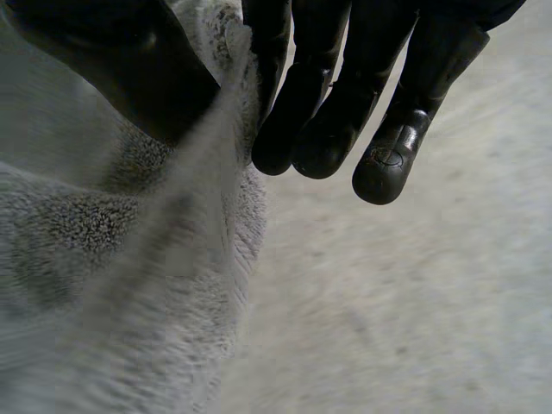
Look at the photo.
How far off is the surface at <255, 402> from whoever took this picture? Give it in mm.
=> about 458 mm
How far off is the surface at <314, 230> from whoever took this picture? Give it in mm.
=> about 545 mm
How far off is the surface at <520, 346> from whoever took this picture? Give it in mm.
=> about 495 mm
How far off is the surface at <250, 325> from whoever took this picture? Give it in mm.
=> about 492 mm
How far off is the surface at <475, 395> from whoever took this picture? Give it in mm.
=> about 470 mm
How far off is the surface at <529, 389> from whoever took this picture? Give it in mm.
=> about 475 mm
